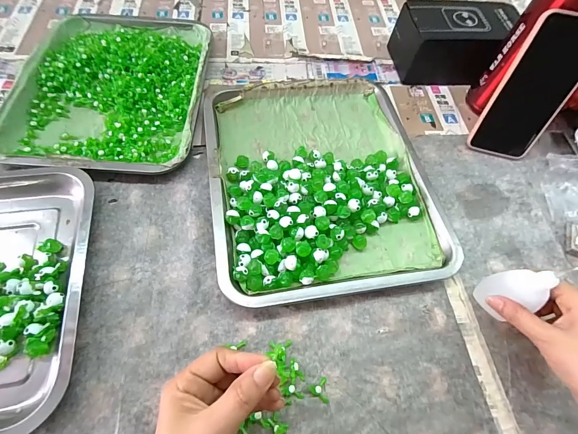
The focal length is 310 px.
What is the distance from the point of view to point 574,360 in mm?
250

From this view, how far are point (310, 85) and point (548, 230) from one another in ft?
1.161

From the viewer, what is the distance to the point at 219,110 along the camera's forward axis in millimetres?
427

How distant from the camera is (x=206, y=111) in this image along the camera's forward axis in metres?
0.408

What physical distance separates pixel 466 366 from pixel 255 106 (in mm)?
398

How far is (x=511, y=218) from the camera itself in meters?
0.394

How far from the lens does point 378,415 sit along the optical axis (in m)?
0.276

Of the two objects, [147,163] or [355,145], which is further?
[355,145]

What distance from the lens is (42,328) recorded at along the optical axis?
272 millimetres

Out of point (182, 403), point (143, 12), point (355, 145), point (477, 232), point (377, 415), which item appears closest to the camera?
point (182, 403)

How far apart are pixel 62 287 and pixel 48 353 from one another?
0.058 m

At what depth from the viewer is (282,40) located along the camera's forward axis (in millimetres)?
531

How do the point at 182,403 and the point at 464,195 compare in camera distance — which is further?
the point at 464,195

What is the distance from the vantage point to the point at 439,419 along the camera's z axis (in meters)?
0.278

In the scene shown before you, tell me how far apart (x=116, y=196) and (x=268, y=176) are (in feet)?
0.592

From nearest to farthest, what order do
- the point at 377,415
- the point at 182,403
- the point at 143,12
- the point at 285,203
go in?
the point at 182,403 → the point at 377,415 → the point at 285,203 → the point at 143,12

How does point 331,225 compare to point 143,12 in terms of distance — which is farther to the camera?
point 143,12

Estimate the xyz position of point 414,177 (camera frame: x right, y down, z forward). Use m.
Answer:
(0.154, -0.049, 0.393)

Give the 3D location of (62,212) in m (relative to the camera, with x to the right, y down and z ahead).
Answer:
(-0.254, -0.005, 0.336)

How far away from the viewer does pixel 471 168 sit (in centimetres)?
42.8

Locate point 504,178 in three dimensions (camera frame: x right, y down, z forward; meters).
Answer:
(0.281, -0.050, 0.421)

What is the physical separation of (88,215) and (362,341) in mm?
308

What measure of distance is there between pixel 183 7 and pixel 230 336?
566 millimetres
